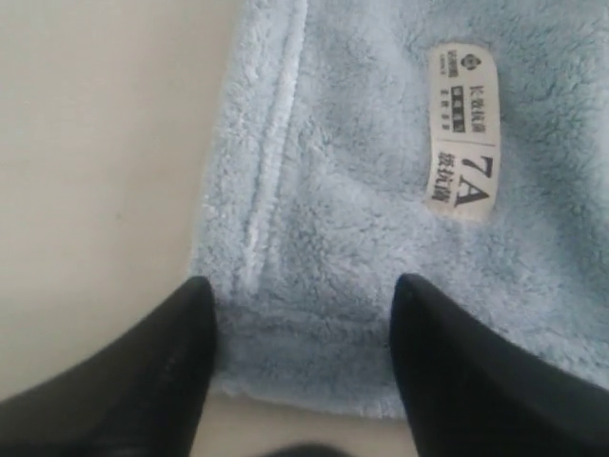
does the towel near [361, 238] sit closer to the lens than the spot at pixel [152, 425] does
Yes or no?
no
